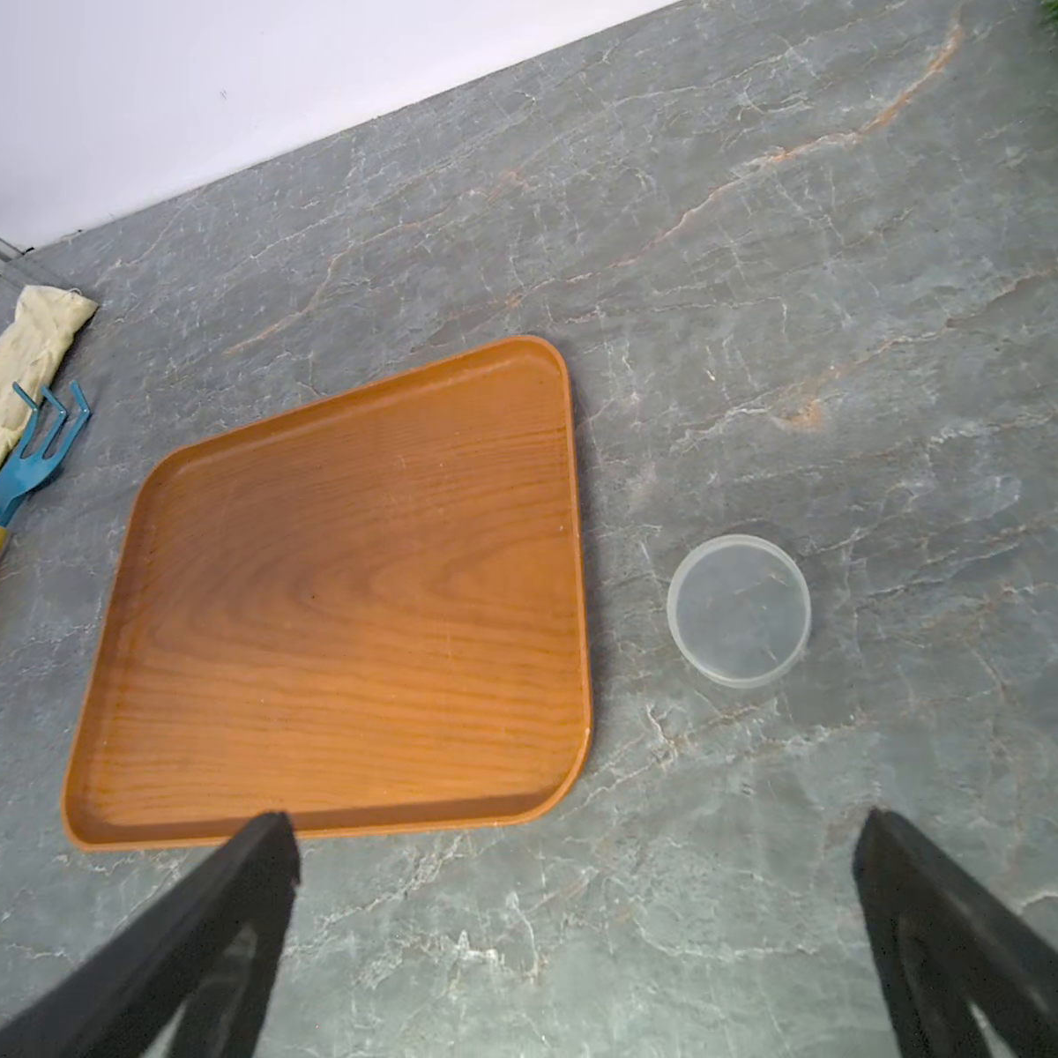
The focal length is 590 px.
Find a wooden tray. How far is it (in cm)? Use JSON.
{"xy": [340, 670], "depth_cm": 29.7}
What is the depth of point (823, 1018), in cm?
18.9
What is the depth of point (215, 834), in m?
0.29
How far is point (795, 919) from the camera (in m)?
0.20
